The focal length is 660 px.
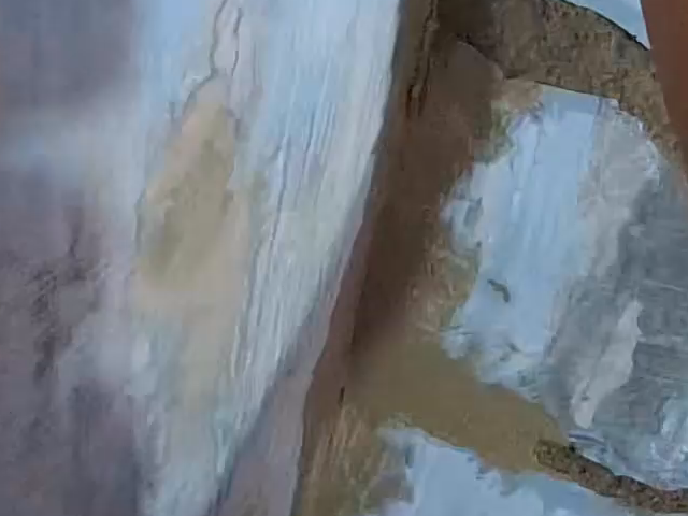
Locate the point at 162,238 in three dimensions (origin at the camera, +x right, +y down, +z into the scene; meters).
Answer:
(-0.060, -0.005, 0.213)

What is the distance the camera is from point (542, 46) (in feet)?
1.512

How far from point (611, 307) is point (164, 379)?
1.298 ft

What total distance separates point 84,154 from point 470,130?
0.388 metres

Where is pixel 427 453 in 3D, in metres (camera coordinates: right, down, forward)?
(0.081, 0.197, 0.636)

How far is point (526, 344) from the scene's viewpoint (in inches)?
21.93

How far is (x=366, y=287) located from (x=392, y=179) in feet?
0.329

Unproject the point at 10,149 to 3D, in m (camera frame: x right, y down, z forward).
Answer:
(-0.072, -0.021, 0.128)

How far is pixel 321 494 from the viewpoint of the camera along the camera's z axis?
695 mm

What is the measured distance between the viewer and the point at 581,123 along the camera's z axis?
1.543 feet

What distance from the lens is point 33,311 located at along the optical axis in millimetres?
155

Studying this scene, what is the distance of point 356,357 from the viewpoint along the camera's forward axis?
1.995ft

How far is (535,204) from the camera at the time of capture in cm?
50.7

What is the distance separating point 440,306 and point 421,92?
18.6 centimetres

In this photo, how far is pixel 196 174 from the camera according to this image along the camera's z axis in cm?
22.1

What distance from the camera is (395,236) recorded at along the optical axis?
55.7cm
